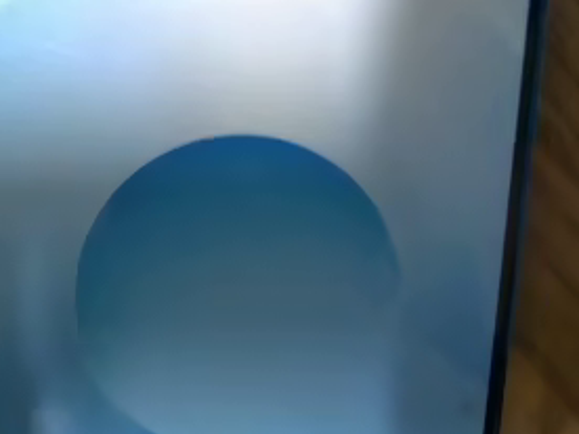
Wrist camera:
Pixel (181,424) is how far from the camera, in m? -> 0.094 m
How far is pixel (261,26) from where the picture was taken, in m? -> 0.085 m
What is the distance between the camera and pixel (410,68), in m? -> 0.089 m
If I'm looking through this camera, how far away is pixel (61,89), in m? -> 0.083 m
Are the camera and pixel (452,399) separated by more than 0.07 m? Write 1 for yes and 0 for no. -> 1
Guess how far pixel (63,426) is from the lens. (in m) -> 0.091 m
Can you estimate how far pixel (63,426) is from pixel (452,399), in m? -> 0.055 m
